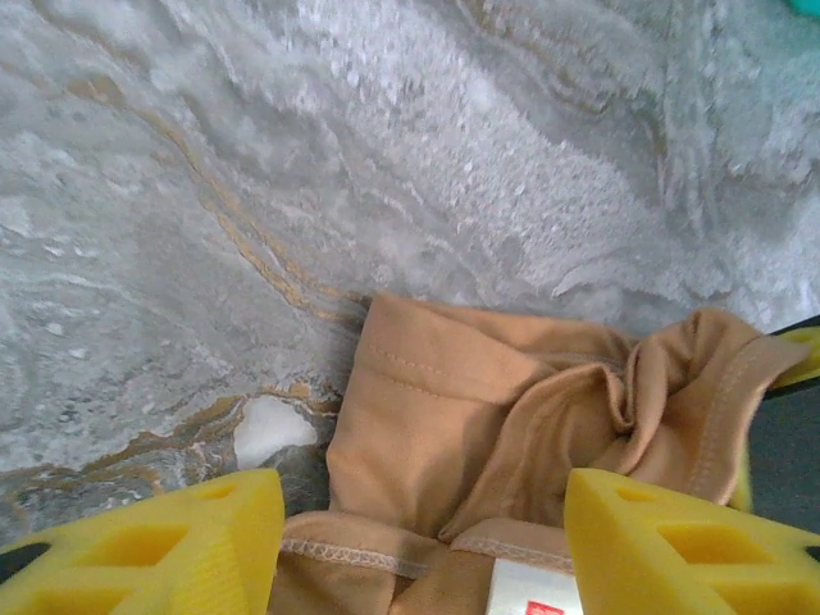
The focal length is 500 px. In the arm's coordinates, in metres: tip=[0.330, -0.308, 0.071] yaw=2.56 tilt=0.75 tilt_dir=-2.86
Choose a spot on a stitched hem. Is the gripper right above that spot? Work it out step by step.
Stitched hem: at (372, 556)
Spot straight below the gripper: (338, 457)
Error right in the picture ~ 0.006 m
Error up in the picture ~ -0.024 m
Picture right, in the arm's axes = (cos(yaw), sin(yaw)) = (cos(2.56), sin(2.56)) = (-0.836, 0.549)
Picture up, in the arm's axes = (-sin(yaw), cos(yaw)) = (-0.549, -0.836)
Move = error right * picture right + error up * picture up = 0.006 * (-0.836, 0.549) + (-0.024) * (-0.549, -0.836) = (0.008, 0.023) m
Target = tip + move = (0.330, -0.308) + (0.008, 0.023) = (0.338, -0.285) m
Length of the move = sqrt(0.008**2 + 0.023**2) = 0.024 m
Lined up (within 0.02 m)? 0.024 >= 0.02, so no
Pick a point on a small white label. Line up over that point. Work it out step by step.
Small white label: at (532, 591)
Spot straight below the gripper: (338, 457)
Error right in the picture ~ 0.036 m
Error up in the picture ~ -0.029 m
Picture right, in the arm's axes = (cos(yaw), sin(yaw)) = (cos(2.56), sin(2.56)) = (-0.836, 0.549)
Picture up, in the arm's axes = (-sin(yaw), cos(yaw)) = (-0.549, -0.836)
Move = error right * picture right + error up * picture up = 0.036 * (-0.836, 0.549) + (-0.029) * (-0.549, -0.836) = (-0.014, 0.044) m
Target = tip + move = (0.330, -0.308) + (-0.014, 0.044) = (0.316, -0.264) m
Length of the move = sqrt((-0.014)**2 + 0.044**2) = 0.046 m
Lined up to begin with (within 0.02 m)? 0.046 >= 0.02, so no
